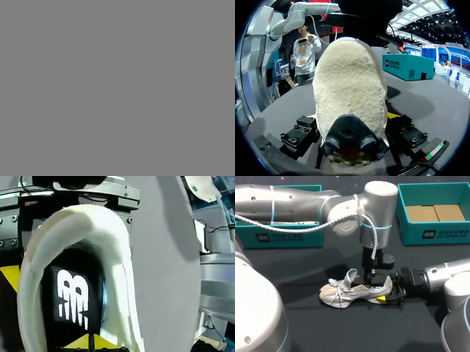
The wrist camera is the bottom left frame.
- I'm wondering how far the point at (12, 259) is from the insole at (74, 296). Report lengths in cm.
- Just about 6.6 cm.
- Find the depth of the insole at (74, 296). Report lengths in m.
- 0.113 m from the camera.
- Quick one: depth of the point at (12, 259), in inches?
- 3.4 in or so.
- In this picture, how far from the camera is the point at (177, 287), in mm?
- Depth: 259 mm.
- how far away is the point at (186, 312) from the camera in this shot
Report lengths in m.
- Its depth is about 0.279 m.
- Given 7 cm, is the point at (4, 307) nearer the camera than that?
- Nope
